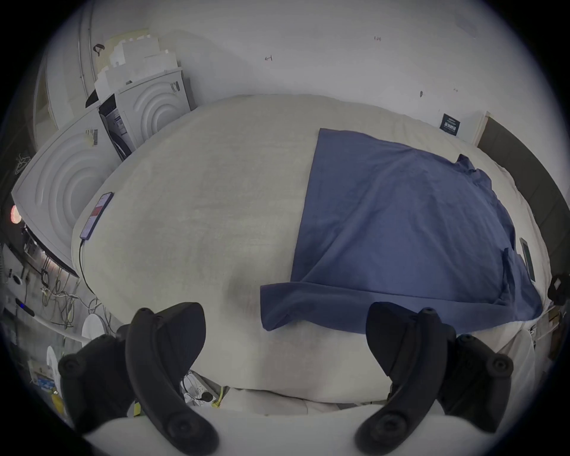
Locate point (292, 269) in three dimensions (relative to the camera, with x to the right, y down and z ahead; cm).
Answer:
(0.8, 4.6, 18.8)

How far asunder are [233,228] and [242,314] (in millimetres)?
115

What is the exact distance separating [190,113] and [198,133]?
0.46 m

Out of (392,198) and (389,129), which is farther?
(389,129)

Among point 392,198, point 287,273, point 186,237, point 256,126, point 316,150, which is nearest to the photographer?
point 287,273

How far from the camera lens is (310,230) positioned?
0.708 ft

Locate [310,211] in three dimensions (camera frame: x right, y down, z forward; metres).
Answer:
(0.035, -0.025, 0.235)

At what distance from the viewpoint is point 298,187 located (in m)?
0.27

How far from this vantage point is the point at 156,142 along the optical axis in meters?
0.49

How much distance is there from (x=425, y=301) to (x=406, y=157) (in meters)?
0.35

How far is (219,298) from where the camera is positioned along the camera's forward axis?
0.17 metres

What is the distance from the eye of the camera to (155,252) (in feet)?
0.67

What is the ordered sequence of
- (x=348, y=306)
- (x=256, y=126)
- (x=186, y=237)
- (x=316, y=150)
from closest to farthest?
1. (x=348, y=306)
2. (x=186, y=237)
3. (x=316, y=150)
4. (x=256, y=126)

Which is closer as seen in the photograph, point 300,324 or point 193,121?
point 300,324

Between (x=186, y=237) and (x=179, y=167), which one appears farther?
(x=179, y=167)

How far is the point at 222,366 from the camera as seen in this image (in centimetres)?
12.5

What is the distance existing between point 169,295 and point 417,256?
12.91 inches

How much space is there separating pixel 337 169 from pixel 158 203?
348 mm

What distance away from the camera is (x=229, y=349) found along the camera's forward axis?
0.14m

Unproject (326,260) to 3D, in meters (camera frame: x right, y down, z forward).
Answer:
(0.047, 0.036, 0.187)

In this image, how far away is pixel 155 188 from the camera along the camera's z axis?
299 mm

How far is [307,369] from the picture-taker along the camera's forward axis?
125 millimetres

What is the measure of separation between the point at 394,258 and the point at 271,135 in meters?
0.38
